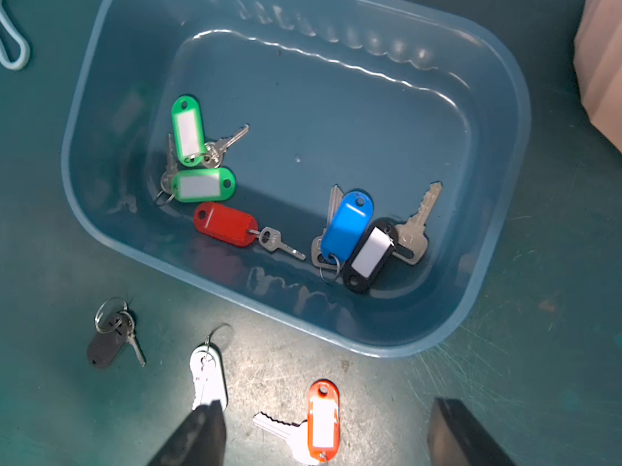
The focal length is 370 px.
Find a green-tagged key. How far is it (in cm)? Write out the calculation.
Position in the image: (195, 185)
Opposite edges: (172, 187), (235, 183)
Apparent size = √((235 − 172)² + (187 − 183)²) = 63 px
Real size ≈ 4.7 cm
Distance = focal length × real size / apparent size = 370 × 4.7 / 63 = 27.6 cm
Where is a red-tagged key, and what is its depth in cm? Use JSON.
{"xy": [221, 221], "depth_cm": 26.5}
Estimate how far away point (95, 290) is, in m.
0.29
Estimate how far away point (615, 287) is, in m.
0.23
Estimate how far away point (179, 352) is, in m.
0.28
